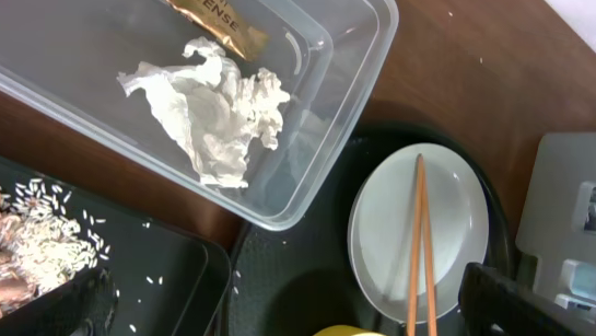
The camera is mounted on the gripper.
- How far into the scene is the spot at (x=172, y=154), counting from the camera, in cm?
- Approx. 28.2 cm.
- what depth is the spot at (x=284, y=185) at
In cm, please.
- Approx. 25.1 cm.
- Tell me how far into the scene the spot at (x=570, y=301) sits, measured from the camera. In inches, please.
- Approx. 15.9 in.
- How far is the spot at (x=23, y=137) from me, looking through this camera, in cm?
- Approx. 24.3 cm.
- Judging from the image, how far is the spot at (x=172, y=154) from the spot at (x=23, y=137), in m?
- Approx. 0.101 m.
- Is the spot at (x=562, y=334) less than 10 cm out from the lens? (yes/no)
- Yes.
